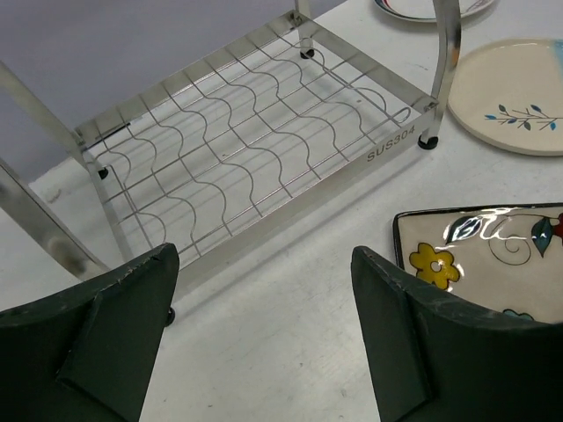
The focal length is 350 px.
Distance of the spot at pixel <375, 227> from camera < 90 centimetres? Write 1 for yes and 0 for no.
1
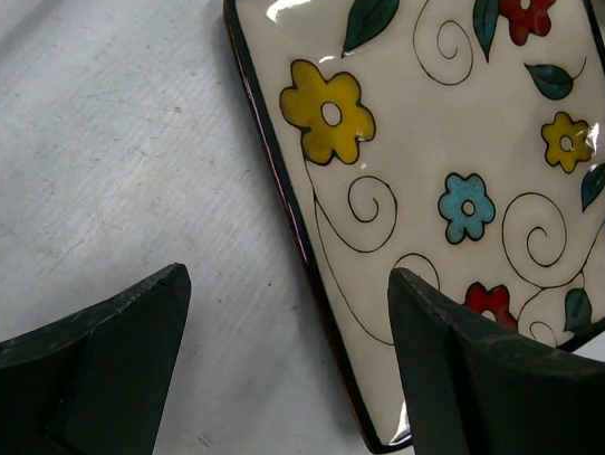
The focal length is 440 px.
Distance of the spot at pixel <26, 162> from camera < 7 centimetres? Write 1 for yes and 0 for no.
0
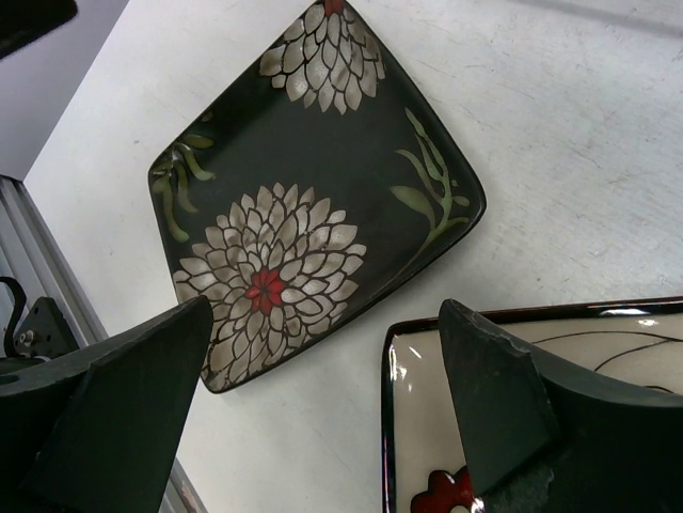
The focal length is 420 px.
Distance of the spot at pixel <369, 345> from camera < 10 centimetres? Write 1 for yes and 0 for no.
0
